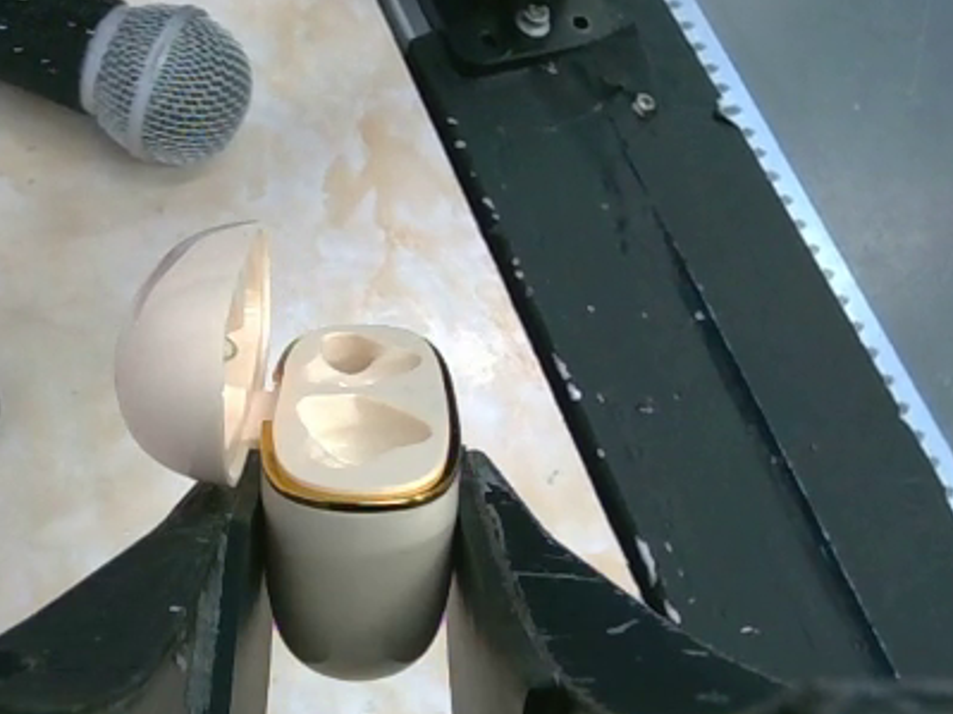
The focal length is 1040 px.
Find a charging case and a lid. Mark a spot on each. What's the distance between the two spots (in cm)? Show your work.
Charging case: pixel (349, 426), depth ≈ 11.8 cm
Lid: pixel (194, 337), depth ≈ 10.7 cm
Difference across the image ≈ 1.9 cm
Depth difference = 11.8 - 10.7 = 1.1 cm
Distance = √(difference across the image² + depth difference²) = √(1.9² + 1.1²) = 2.2 cm
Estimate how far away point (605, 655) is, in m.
0.08
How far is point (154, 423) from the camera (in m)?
0.11
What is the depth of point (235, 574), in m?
0.10
